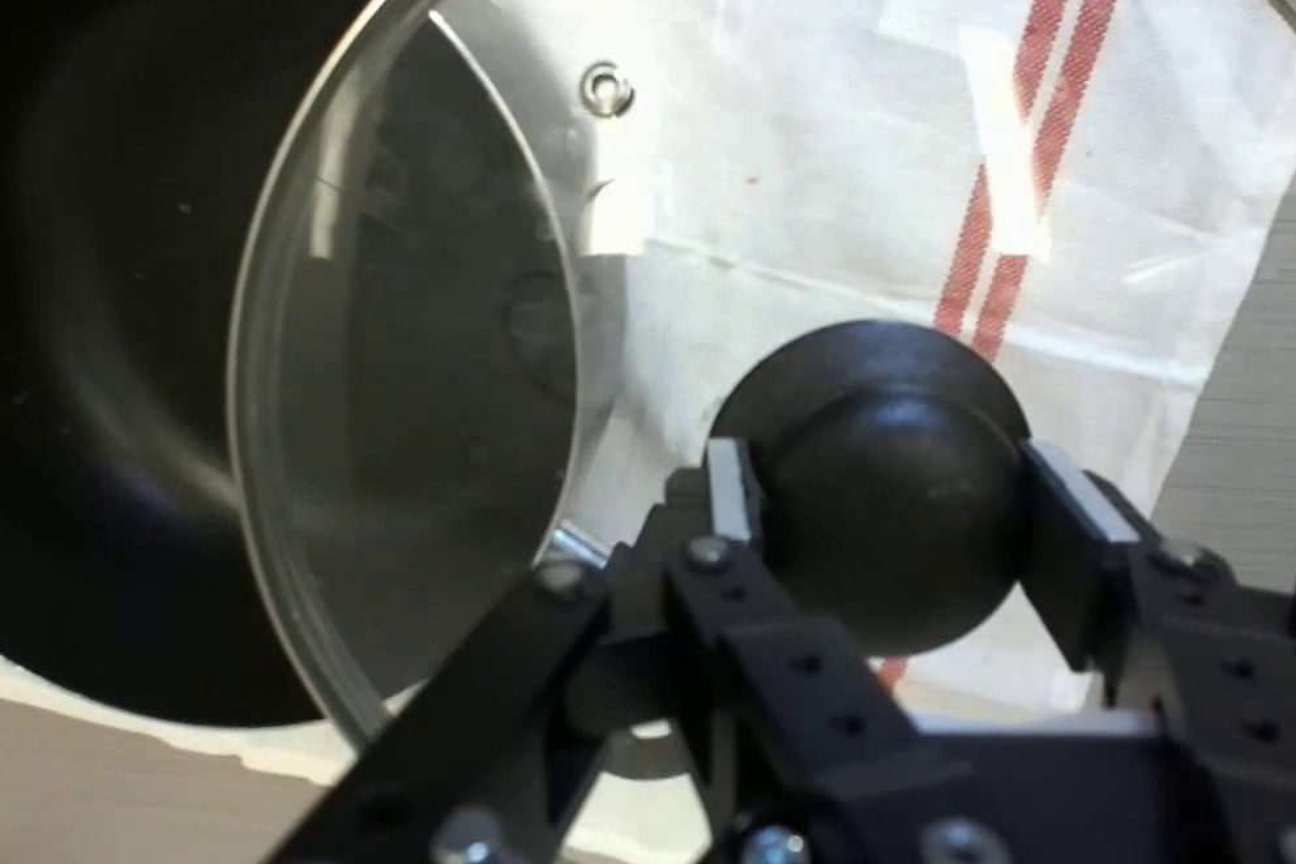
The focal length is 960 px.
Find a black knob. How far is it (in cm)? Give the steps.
Pixel: (901, 530)
Edge pixels: (825, 326), (958, 639)
Size in the image = √((958 - 825)² + (639 - 326)²) = 340 px
Real size ≈ 5.9 cm
Depth = focal length × real size / size in the image = 960 × 5.9 / 340 = 16.7 cm
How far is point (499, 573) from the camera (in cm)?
22.0
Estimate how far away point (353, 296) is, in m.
0.202
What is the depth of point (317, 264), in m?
0.199
